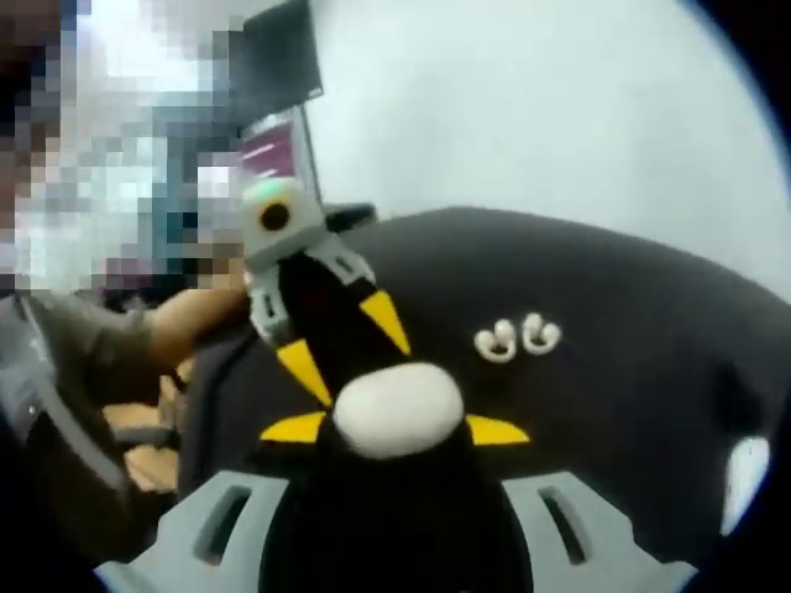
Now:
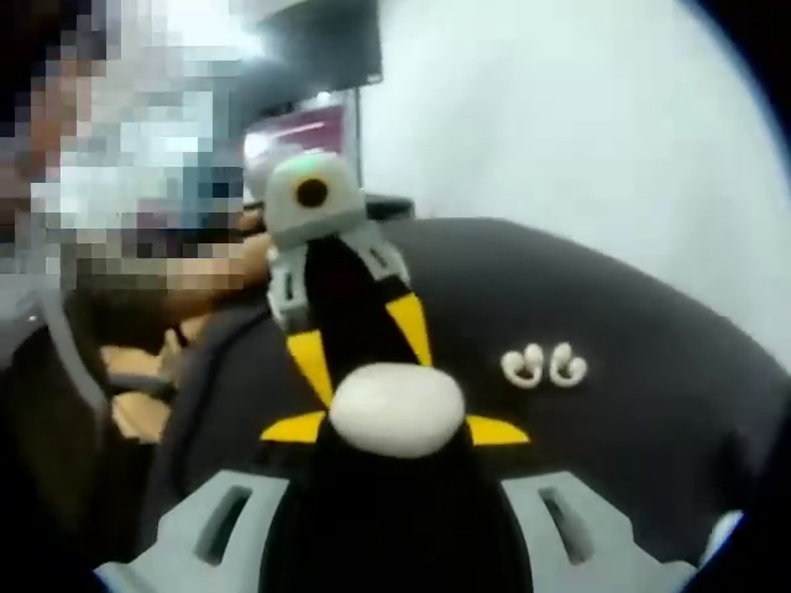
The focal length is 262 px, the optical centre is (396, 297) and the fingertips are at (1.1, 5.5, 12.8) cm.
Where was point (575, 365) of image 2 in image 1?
[547, 332]
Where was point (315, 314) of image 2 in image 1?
[298, 325]
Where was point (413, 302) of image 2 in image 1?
[383, 298]
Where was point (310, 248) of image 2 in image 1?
[281, 268]
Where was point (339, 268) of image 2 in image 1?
[311, 281]
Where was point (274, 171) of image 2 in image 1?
[238, 201]
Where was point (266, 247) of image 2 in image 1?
[241, 274]
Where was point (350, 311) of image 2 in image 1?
[325, 320]
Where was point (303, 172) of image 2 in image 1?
[265, 198]
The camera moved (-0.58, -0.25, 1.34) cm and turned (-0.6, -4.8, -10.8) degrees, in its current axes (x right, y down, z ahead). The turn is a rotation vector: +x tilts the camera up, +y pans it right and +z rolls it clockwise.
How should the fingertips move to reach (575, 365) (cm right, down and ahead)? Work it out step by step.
Same point in image 1: (547, 332)
Lens distortion: too large to triangulate
Depth by eye ~ 13.7 cm
Right of the camera ~ 11.6 cm
Down from the camera ~ 4.4 cm
From the fingertips = (right, down, depth) - fingertips = (11.6, 4.4, 13.7) - (1.1, 5.5, 12.8) = (10.5, -1.1, 0.9) cm
Between the fingers? no
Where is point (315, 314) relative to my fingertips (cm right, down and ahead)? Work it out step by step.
Same point in image 1: (298, 325)
Lens distortion: small
With the camera's turn undone = (298, 325) rotated by (0.6, 4.8, 10.8) degrees = (319, 305)
Shift in y = 305 - 314 = -9 px, too small to triangulate
Depth by eye ~ 15.9 cm
Right of the camera ~ -5.1 cm
Down from the camera ~ 1.0 cm
From the fingertips = (right, down, depth) - fingertips = (-5.1, 1.0, 15.9) - (1.1, 5.5, 12.8) = (-6.2, -4.5, 3.1) cm
Between the fingers? no
